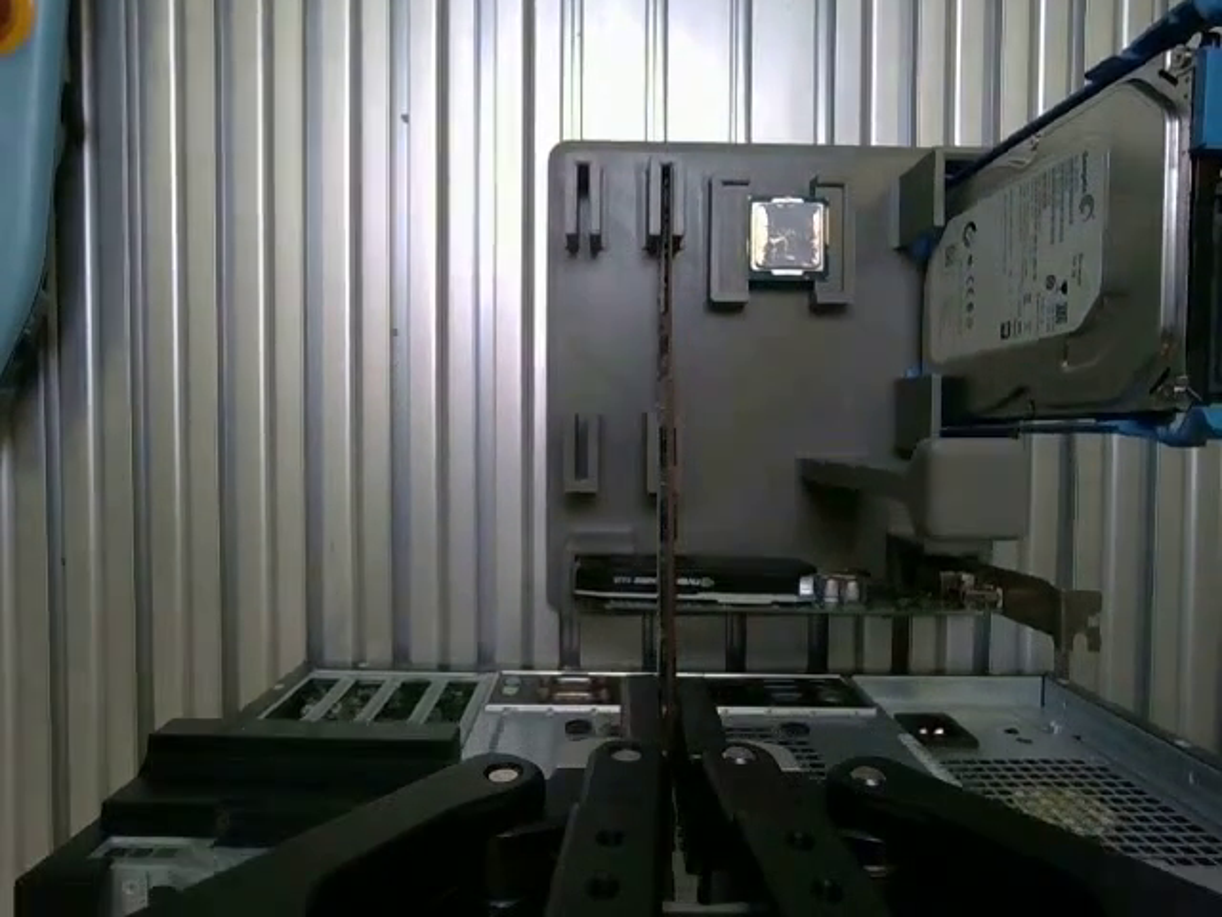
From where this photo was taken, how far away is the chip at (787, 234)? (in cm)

Maybe 32.9 cm.

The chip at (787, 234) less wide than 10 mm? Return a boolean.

false

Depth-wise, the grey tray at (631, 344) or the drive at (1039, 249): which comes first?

The drive is closest.

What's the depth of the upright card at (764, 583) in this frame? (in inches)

It's 10.8 in away.

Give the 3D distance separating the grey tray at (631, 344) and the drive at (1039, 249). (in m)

Looks like 0.163 m.

